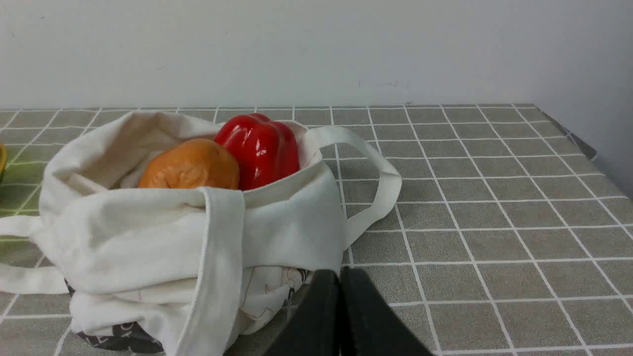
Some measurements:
How far does the spot at pixel x=156, y=106 lie from the point of view of this shot?
=> 20.6 inches
